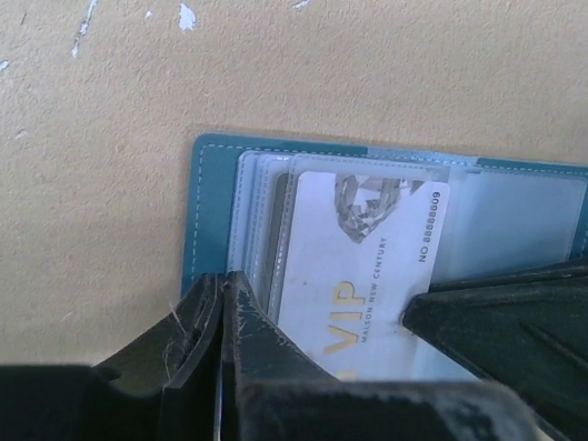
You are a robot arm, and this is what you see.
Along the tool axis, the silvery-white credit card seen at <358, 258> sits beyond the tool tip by 14 millimeters.
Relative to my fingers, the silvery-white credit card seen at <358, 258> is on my right.
